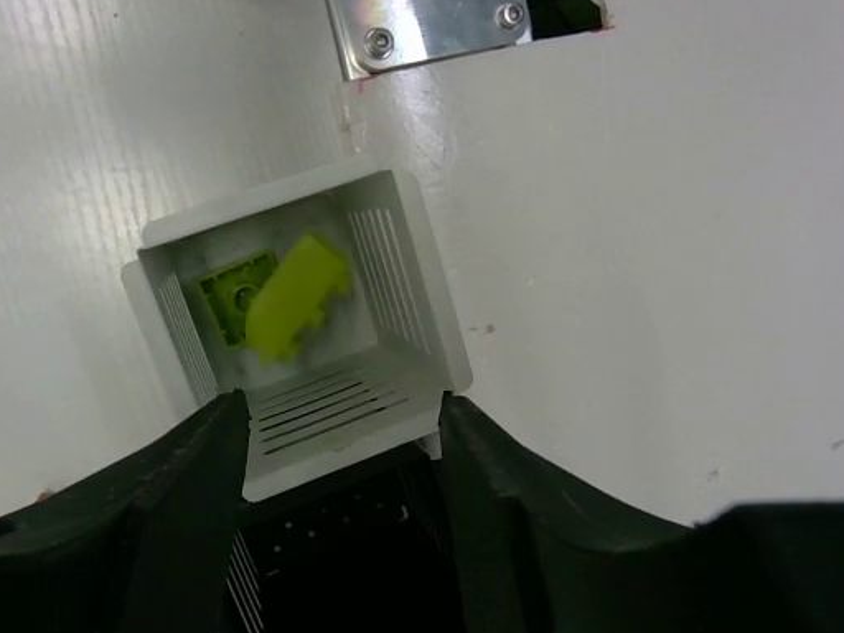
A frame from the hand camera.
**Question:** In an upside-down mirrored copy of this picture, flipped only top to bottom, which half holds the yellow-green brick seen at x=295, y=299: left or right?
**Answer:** left

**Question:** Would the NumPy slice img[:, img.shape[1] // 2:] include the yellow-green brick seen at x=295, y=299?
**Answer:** no

